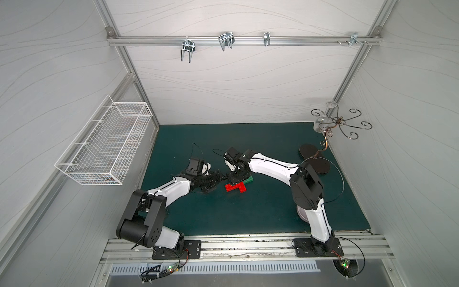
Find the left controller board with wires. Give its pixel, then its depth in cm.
(148, 274), 69.1 cm
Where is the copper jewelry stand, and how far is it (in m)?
(317, 159), 1.040 m
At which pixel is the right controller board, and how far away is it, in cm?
(348, 267), 73.5 cm
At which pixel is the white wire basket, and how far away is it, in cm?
(104, 149), 70.3 cm
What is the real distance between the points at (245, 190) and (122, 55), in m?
0.908
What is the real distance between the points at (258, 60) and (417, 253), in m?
1.042
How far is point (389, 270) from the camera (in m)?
0.715
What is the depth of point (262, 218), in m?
0.857
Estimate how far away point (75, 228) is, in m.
0.609
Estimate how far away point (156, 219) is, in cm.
44.1
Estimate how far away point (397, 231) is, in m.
0.728
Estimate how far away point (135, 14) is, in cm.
76.8
